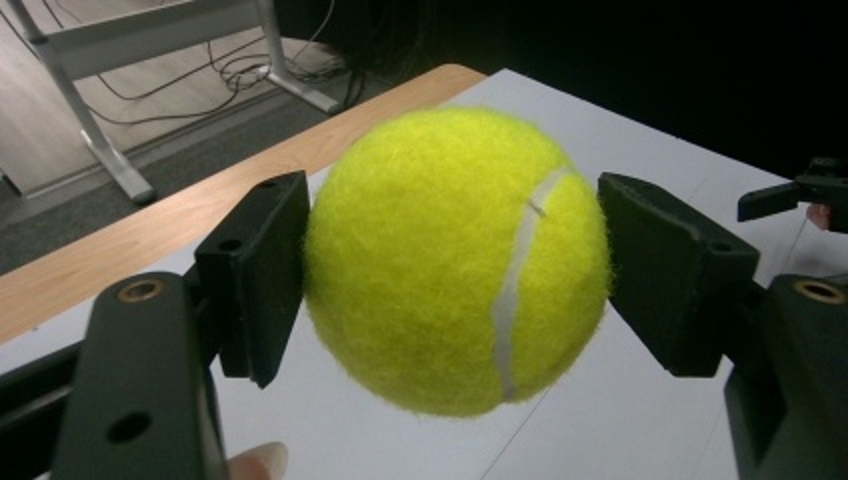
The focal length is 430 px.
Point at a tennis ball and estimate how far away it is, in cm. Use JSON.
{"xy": [455, 263], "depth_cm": 8.1}
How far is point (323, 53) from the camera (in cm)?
218.8
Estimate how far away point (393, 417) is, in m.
0.27
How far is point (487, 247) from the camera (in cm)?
8.1
